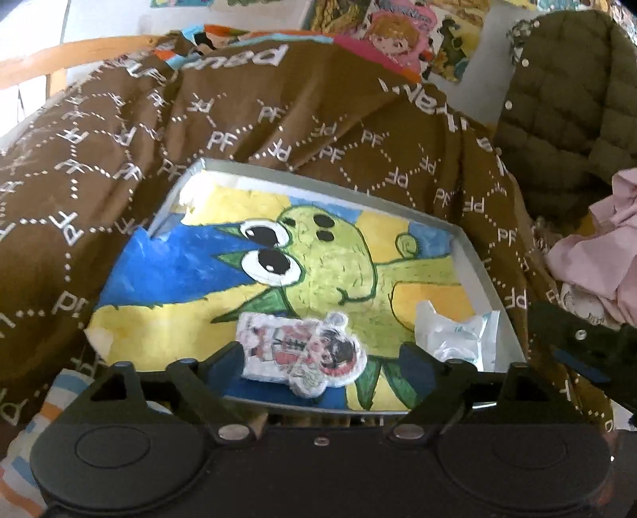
What distance separates the brown blanket at (x=119, y=167) from the camera?
10.0 inches

What distance separates the shallow grey tray at (x=483, y=274) from the camera?
12.9 inches

What distance separates the flat soft figure toy at (x=302, y=352) from the camera?
8.2 inches

